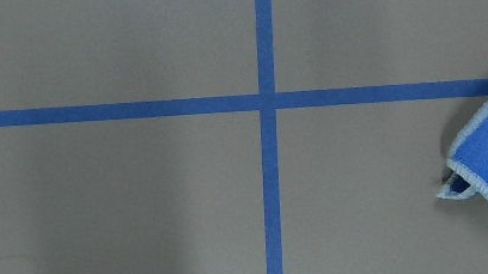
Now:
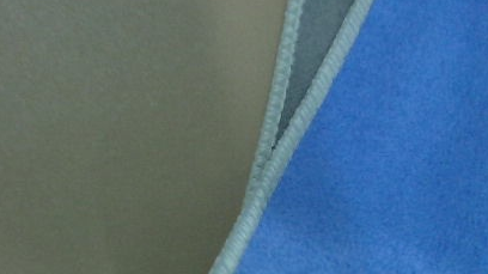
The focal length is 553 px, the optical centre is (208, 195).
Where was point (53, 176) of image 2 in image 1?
out of view
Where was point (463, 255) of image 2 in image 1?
out of view
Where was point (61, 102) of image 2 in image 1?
out of view
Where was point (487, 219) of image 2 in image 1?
out of view
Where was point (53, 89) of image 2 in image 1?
out of view
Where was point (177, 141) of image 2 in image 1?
out of view
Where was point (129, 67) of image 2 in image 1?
out of view
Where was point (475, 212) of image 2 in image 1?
out of view
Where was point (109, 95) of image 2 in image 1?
out of view
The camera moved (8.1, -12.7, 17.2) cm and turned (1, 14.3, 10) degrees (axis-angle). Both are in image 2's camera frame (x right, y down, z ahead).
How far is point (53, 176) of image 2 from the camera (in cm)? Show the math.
In image 1: out of view, so can't triangulate
Depth by eye ≈ 18.2 cm
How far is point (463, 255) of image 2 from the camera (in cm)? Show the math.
In image 1: out of view, so can't triangulate
Depth by eye ≈ 18.8 cm
